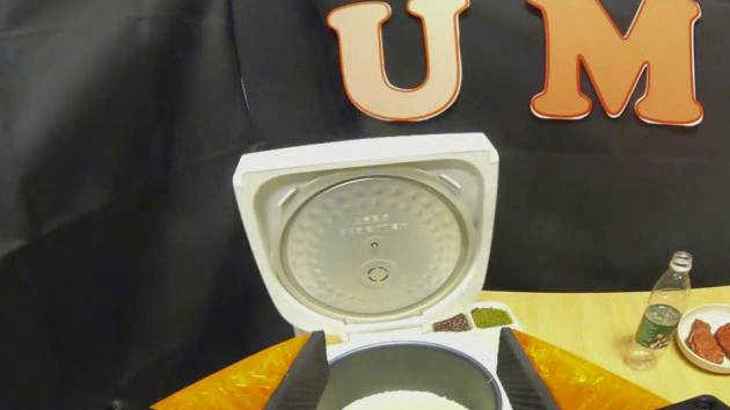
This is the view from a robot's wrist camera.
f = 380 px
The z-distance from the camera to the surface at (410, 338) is 410 mm.
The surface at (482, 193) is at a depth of 310 mm.
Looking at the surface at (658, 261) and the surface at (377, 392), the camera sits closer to the surface at (377, 392).
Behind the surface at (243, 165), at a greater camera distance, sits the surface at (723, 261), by 166 mm.
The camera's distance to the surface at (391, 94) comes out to 752 mm.
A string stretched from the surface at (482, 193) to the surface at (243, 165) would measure 212 mm.
